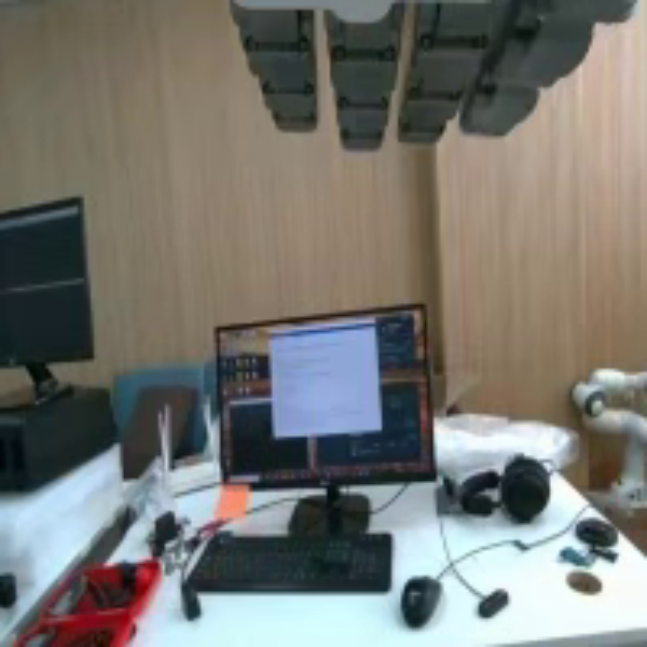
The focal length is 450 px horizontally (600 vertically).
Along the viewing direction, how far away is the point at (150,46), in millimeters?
2722 mm
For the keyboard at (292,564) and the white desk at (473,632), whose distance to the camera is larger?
the keyboard
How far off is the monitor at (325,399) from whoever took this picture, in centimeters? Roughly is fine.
111 cm
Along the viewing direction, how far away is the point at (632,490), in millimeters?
2492 mm
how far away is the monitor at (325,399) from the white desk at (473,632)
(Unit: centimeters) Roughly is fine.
51 cm
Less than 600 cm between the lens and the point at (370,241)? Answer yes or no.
yes
